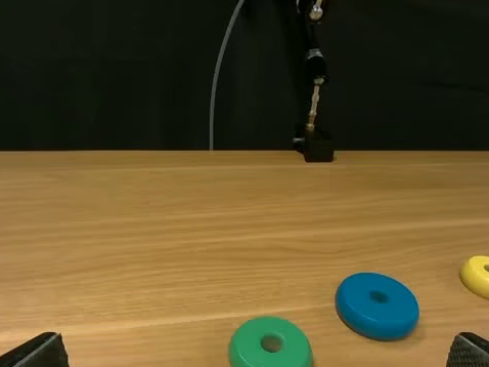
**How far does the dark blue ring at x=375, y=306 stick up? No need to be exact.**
2 cm

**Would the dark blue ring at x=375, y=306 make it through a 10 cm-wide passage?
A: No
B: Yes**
B

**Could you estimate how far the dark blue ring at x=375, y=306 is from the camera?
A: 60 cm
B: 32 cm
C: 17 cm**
B

